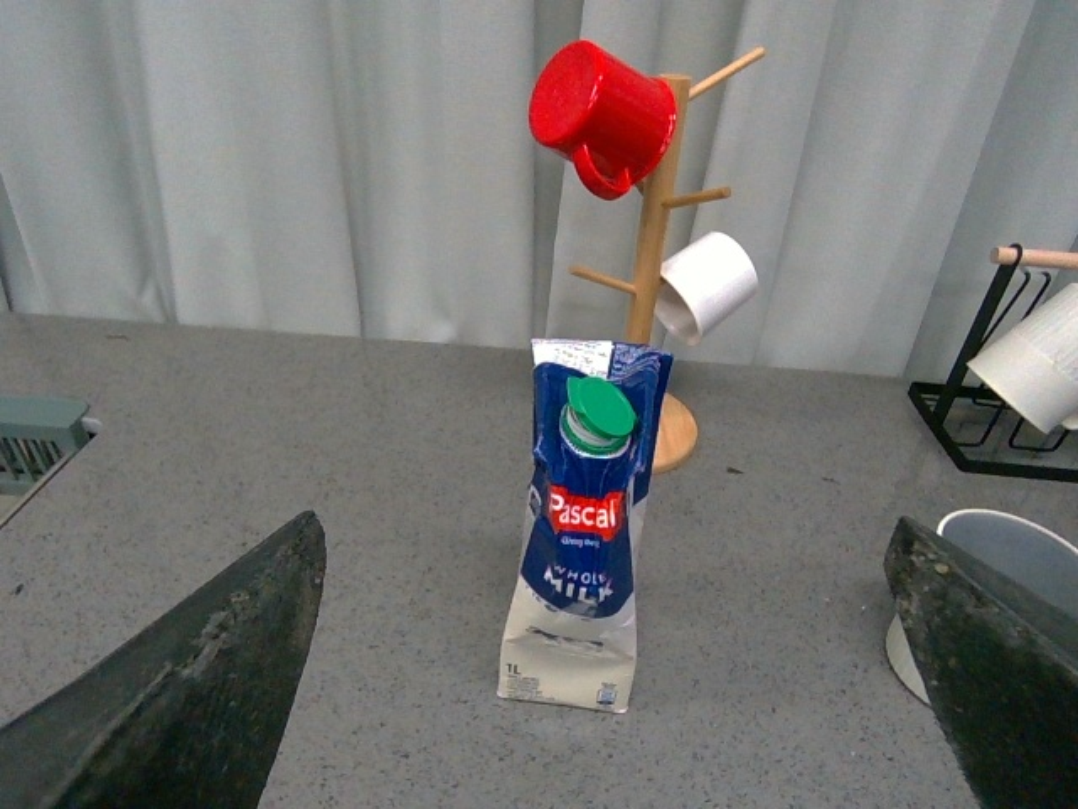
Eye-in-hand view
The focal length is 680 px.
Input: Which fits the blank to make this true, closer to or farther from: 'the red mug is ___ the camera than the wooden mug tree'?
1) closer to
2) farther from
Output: 1) closer to
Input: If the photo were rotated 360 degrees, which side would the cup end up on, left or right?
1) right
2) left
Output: 1) right
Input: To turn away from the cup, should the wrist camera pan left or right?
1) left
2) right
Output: 1) left
